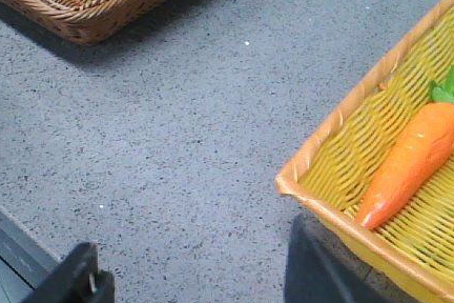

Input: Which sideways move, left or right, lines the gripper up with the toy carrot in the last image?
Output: Right.
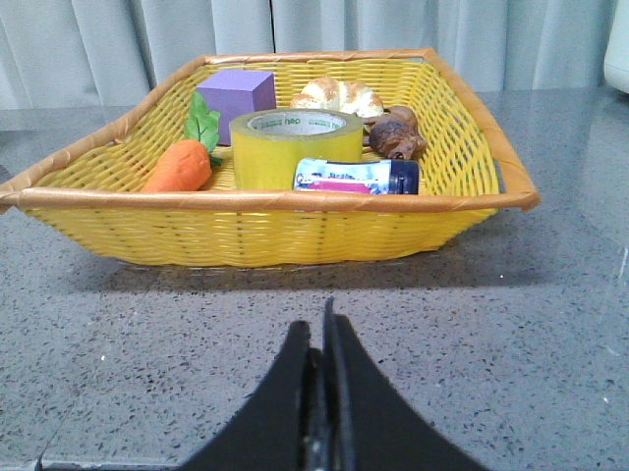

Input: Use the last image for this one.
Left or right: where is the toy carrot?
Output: Left.
